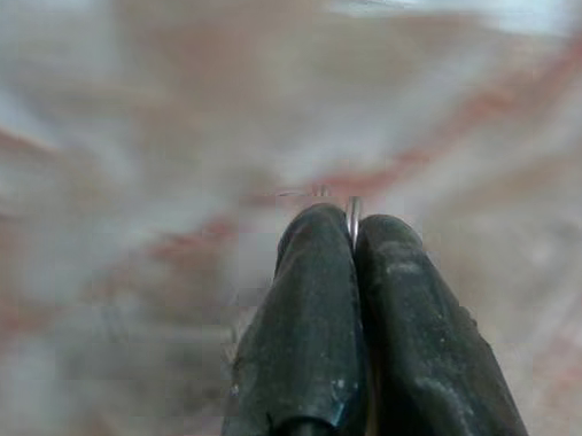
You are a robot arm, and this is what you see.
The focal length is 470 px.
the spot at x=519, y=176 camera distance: 0.212 m.
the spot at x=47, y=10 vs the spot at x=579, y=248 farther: The spot at x=579, y=248.
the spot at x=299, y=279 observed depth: 0.066 m.
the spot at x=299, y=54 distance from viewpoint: 0.142 m.
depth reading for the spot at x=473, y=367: 0.058 m.
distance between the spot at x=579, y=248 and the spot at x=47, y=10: 0.286 m.
